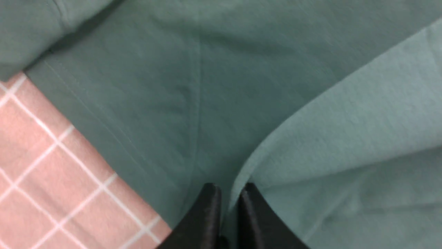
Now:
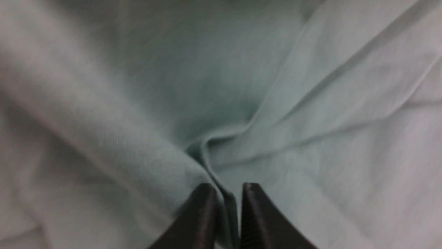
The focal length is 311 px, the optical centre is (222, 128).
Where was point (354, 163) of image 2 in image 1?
out of view
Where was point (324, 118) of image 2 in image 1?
out of view
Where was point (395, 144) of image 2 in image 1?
out of view
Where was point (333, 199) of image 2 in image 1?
out of view
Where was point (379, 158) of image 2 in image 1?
out of view
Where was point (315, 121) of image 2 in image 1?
out of view
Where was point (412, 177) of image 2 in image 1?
out of view
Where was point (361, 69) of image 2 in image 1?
out of view
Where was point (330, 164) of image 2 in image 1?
out of view
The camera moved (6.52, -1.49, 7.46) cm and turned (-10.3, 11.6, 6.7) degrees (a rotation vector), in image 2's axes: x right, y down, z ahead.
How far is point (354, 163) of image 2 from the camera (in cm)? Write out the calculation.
In image 1: out of view, so can't triangulate
Depth by eye ≈ 17.3 cm
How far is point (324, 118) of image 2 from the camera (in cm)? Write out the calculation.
In image 1: out of view, so can't triangulate
Depth by eye ≈ 15.8 cm
